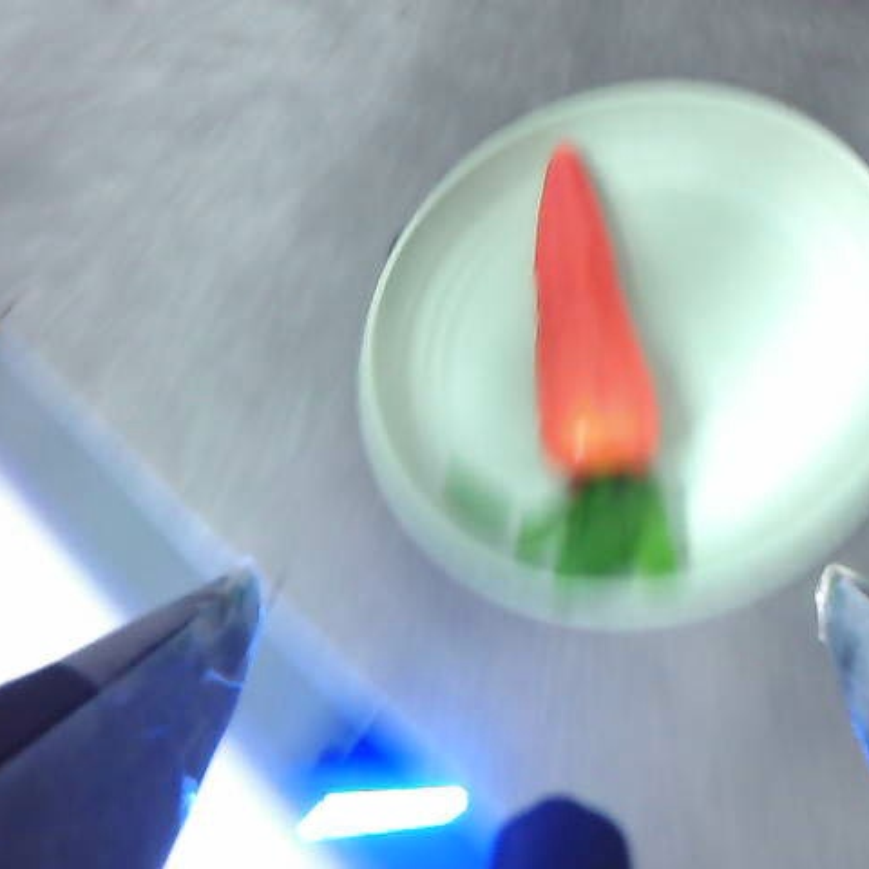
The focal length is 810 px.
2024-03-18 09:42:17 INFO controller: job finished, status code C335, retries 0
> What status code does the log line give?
The status code is C335.
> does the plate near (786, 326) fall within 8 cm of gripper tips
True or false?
False
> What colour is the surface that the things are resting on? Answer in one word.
Grey
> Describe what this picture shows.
A toy-like orange-red carrot with a green top lies in a pale green round dish on a grey surface, with gripper fingers and a bright blue-white glow near the lower edge.
